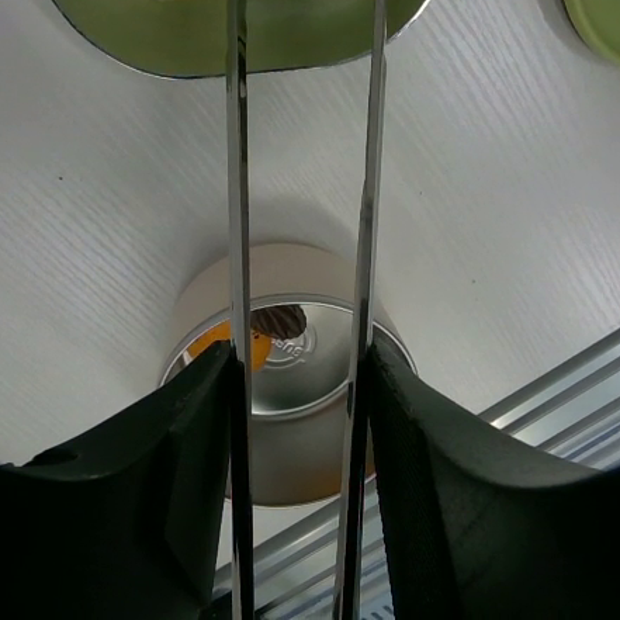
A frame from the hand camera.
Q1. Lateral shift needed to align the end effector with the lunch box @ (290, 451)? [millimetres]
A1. left: 3

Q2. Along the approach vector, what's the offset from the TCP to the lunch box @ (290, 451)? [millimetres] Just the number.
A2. 38

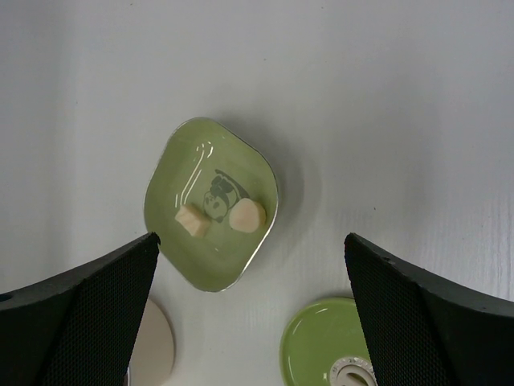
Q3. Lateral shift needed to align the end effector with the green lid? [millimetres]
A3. right: 57

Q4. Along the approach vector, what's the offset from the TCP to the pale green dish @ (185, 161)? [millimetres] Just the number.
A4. 158

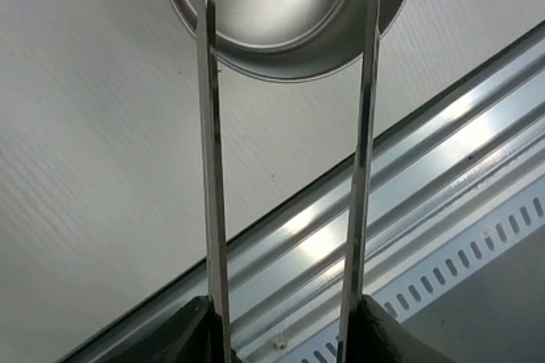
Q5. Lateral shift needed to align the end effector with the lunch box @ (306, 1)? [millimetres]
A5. right: 12

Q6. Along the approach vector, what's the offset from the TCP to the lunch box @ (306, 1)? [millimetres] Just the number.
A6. 198

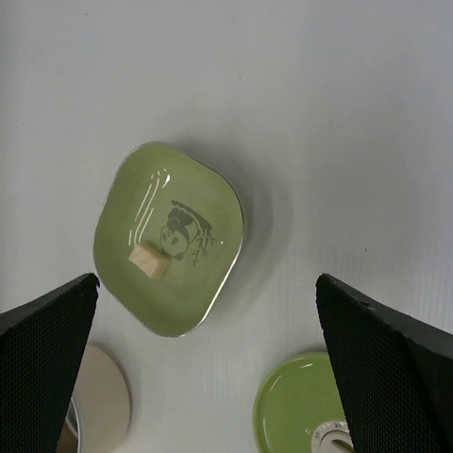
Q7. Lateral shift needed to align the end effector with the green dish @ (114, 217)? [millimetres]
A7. left: 87

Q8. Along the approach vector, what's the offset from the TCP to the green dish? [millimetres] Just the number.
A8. 149

